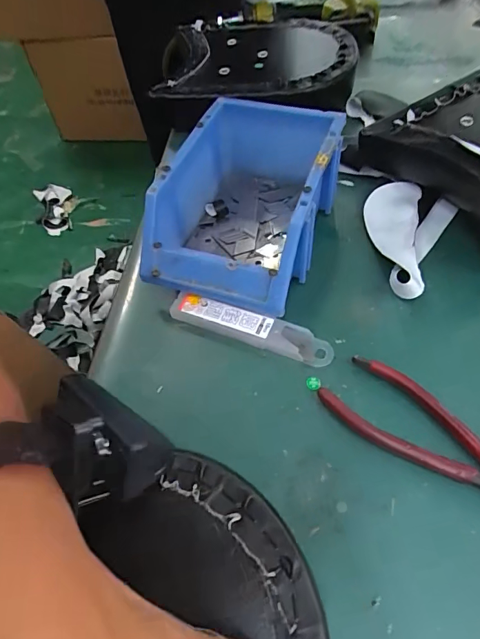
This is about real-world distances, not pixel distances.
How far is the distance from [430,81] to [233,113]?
0.998 feet

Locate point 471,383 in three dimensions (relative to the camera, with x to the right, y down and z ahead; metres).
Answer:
(0.159, 0.044, 0.299)

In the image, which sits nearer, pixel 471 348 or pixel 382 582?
pixel 382 582

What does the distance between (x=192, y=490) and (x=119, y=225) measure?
4.473ft

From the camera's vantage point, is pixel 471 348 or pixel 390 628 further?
pixel 471 348

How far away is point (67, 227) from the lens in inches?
58.49

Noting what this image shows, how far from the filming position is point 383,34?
584 mm

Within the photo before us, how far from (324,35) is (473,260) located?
1.124ft

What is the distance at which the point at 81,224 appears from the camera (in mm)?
1461

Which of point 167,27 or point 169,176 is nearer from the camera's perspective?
point 169,176

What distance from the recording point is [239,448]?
284 millimetres

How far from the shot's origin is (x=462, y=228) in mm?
387

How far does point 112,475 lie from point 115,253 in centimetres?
130.4

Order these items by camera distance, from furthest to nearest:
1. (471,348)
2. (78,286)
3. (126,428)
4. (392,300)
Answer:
(78,286) → (392,300) → (471,348) → (126,428)

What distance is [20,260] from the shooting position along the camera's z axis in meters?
1.458

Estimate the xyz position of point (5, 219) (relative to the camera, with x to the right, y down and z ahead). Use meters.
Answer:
(-0.855, -0.366, 1.580)

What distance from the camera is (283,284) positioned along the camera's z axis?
12.09 inches

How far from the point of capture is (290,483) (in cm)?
26.8

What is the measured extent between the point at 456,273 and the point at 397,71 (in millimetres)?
344

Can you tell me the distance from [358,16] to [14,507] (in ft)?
2.207

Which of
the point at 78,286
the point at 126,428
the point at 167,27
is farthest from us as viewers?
the point at 78,286

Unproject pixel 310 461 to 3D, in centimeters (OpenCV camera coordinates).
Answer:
(4.5, 9.0, 27.5)

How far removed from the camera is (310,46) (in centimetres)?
50.9
